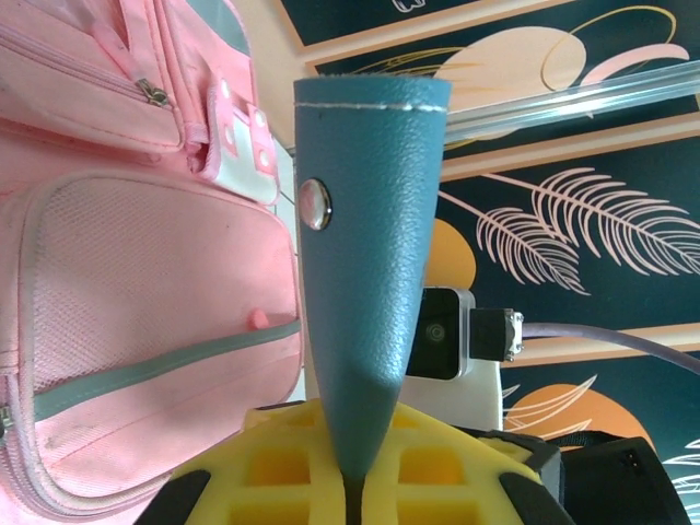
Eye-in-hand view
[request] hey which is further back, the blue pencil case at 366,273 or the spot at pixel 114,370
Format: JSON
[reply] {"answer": "spot at pixel 114,370"}
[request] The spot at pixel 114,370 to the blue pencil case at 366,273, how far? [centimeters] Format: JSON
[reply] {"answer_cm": 16.9}
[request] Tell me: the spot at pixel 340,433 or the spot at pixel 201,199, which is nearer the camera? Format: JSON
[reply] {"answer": "spot at pixel 340,433"}
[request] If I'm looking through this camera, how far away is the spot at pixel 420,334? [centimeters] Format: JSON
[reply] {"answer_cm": 20.1}
